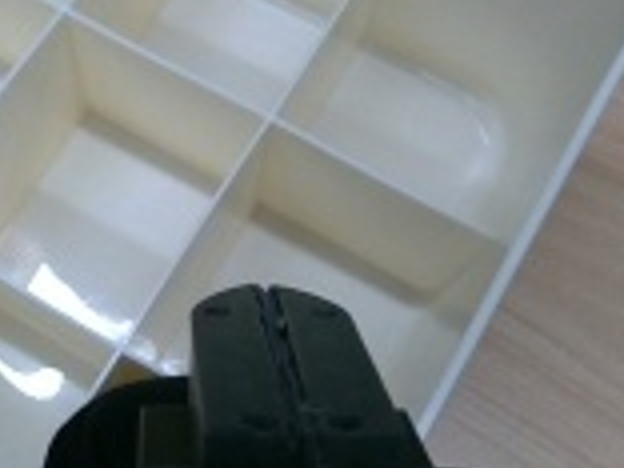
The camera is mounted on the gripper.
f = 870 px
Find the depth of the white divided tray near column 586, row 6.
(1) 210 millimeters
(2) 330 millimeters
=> 1
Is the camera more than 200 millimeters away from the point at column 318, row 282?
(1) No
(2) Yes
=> 2
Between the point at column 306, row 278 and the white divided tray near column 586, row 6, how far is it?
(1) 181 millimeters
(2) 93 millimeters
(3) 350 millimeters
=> 2
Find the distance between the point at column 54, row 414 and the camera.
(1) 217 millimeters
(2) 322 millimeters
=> 1
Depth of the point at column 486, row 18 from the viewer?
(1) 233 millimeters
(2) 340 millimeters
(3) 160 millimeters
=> 1
